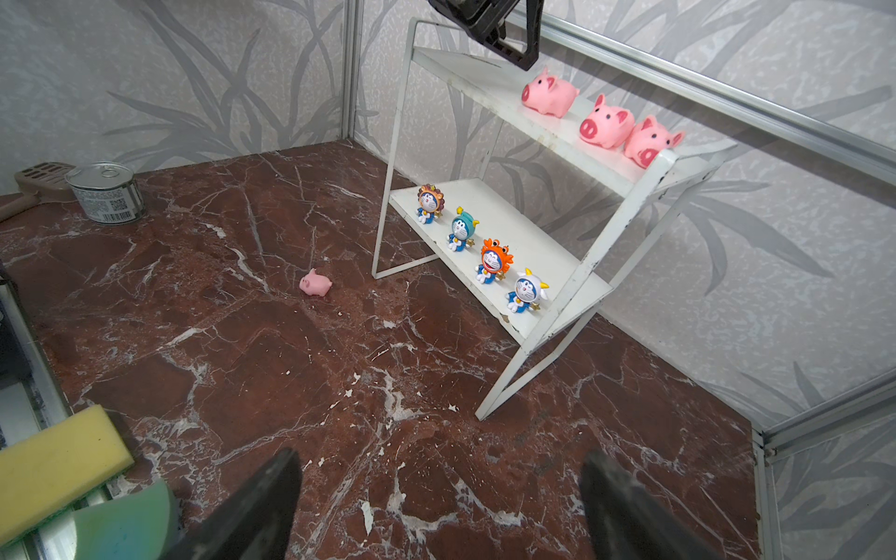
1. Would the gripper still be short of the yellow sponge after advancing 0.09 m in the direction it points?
yes
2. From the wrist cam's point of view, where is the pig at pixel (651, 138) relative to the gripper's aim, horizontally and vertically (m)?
right: 0.171 m, up: 0.070 m
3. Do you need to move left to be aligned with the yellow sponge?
yes
